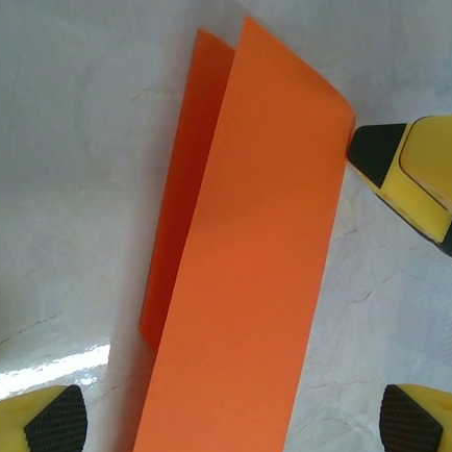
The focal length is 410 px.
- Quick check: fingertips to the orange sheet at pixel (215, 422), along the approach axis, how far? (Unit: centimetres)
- 4 centimetres
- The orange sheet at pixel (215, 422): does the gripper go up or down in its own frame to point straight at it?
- down
